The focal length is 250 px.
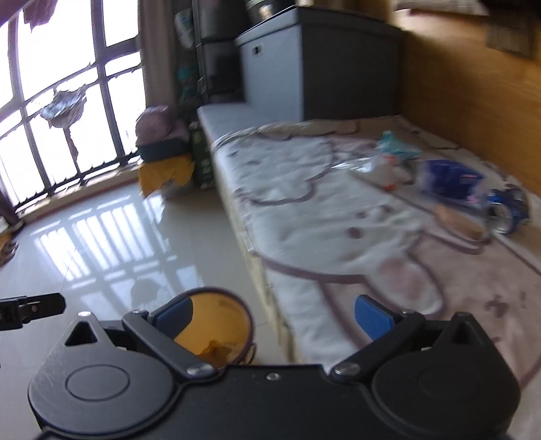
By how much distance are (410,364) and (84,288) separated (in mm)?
1348

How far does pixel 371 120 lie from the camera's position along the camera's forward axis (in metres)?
0.66

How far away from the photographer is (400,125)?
67.6cm

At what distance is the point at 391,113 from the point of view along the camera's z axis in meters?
0.69

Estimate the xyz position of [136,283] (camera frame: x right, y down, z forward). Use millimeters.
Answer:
(-621, 211, 978)

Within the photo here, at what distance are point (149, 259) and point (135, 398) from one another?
1.20 m

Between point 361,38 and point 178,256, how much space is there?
1112mm

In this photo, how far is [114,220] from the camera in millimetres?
1388

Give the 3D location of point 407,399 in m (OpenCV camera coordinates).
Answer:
(0.029, 0.037, 0.042)

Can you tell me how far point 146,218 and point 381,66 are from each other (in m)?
1.41

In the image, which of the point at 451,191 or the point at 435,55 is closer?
the point at 451,191

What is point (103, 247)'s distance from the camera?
1.19 meters

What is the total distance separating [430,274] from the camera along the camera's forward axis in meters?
0.24

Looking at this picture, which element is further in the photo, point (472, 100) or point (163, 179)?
point (163, 179)

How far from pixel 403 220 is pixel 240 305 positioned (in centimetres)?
41.2

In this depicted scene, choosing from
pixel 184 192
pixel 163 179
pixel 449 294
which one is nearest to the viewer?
pixel 449 294

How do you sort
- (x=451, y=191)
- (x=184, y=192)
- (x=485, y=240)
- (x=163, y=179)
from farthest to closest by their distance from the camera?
(x=184, y=192) → (x=163, y=179) → (x=451, y=191) → (x=485, y=240)

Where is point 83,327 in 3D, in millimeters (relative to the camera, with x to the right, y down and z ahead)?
(-72, 34, 69)

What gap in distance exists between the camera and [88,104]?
134.9 cm

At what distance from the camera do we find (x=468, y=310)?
201 millimetres

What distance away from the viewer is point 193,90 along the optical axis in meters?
1.41

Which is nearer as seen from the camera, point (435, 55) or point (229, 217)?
point (435, 55)

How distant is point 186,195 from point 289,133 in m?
1.11
